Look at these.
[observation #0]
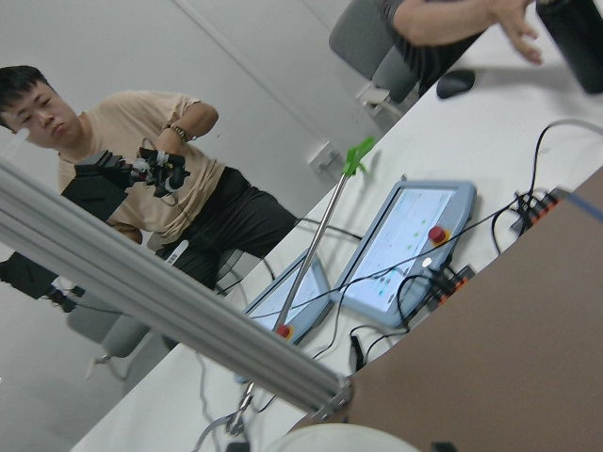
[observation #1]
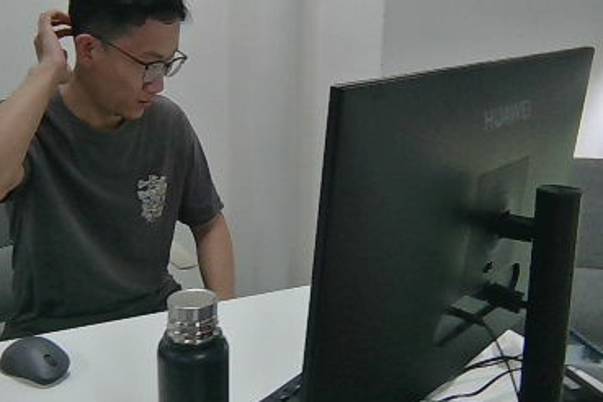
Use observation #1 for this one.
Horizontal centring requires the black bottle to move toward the right.
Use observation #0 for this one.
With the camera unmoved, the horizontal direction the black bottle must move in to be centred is left.
